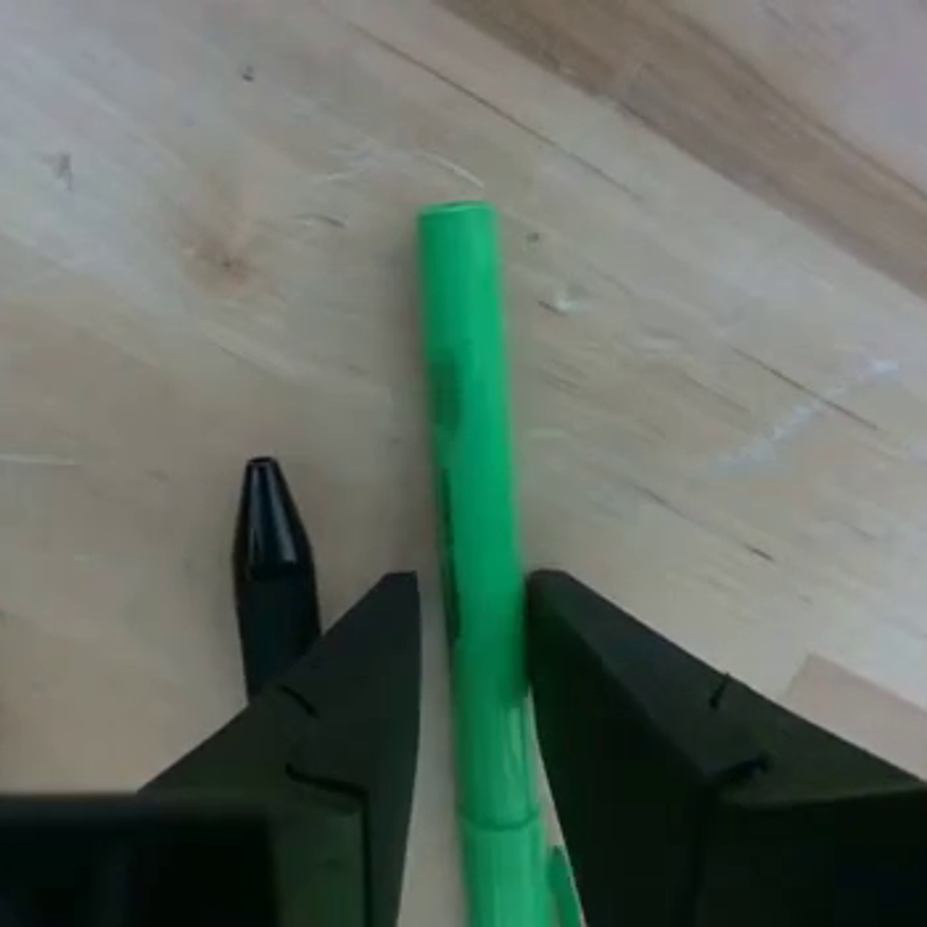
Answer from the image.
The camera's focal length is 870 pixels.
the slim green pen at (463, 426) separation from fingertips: 2.7 cm.
